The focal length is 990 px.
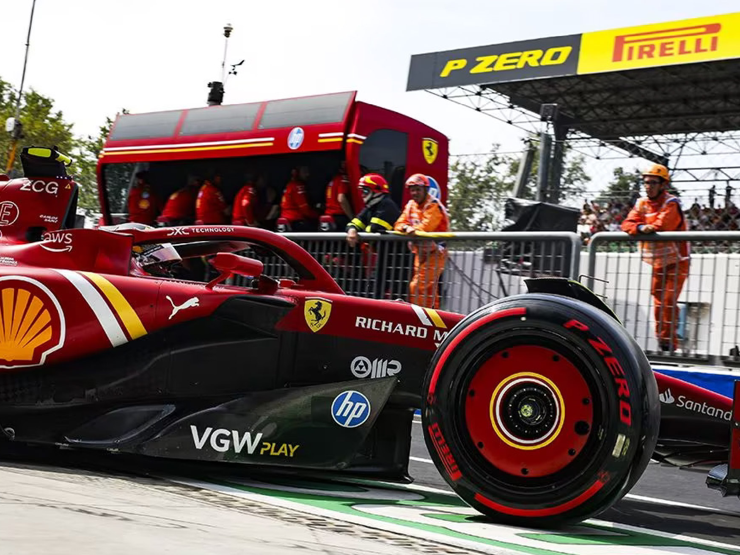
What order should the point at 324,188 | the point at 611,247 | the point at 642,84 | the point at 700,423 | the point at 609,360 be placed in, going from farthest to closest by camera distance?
the point at 642,84 → the point at 324,188 → the point at 611,247 → the point at 700,423 → the point at 609,360

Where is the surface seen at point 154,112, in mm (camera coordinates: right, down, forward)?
(-3479, -2657, 15823)

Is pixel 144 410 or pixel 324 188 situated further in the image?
pixel 324 188

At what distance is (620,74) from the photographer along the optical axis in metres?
19.4

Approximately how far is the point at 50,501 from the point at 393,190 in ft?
33.1

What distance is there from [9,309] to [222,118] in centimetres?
1039

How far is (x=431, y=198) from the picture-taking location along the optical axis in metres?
8.91

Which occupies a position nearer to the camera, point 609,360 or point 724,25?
point 609,360

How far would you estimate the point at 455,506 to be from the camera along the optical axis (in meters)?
4.21

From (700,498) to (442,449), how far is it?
2.04 meters

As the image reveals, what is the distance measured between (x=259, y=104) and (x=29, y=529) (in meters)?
11.8

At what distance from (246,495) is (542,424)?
4.01 ft

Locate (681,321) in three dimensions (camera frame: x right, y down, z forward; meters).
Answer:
(2.23, 0.31, 7.13)

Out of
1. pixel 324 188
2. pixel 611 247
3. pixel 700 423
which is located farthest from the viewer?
pixel 324 188

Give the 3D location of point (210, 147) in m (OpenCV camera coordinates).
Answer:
(-2.36, -1.91, 14.49)

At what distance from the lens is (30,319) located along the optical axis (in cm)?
442

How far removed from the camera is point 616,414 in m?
3.45

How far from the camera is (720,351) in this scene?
6898 mm

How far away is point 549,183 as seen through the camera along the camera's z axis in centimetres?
1088

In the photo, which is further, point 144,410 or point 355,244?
point 355,244

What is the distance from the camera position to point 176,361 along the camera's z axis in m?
4.43

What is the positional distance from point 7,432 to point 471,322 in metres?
2.19

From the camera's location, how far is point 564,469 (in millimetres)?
3570
